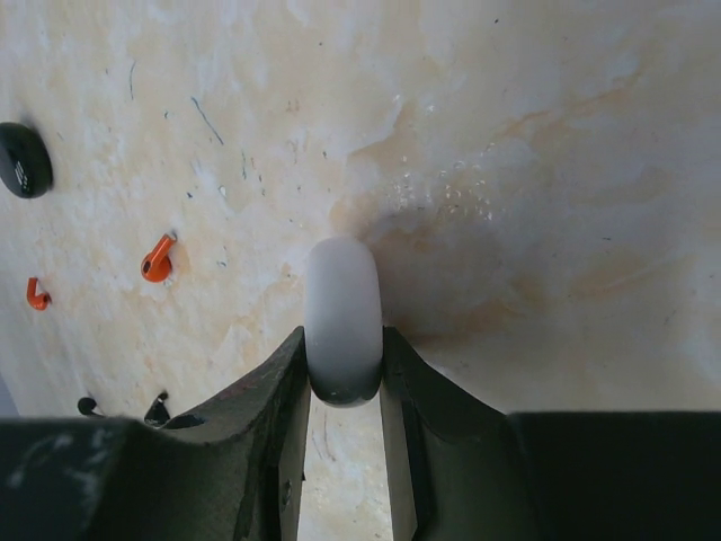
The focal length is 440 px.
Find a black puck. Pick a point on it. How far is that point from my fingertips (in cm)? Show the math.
Where the fingertips would meet: pixel (349, 334), depth ≈ 14.9 cm
Black puck: pixel (26, 169), depth ≈ 27.6 cm
Forward = object depth − fingertip depth = 27.6 − 14.9 = 12.7 cm
Right of the fingertips ≈ -20.8 cm
Down from the fingertips ≈ -8.6 cm
Distance = √(forward² + right² + down²) = √(12.7² + (-20.8)² + (-8.6)²) = 25.8 cm
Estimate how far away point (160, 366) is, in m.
0.28
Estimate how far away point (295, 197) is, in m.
0.16
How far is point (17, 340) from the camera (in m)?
0.54
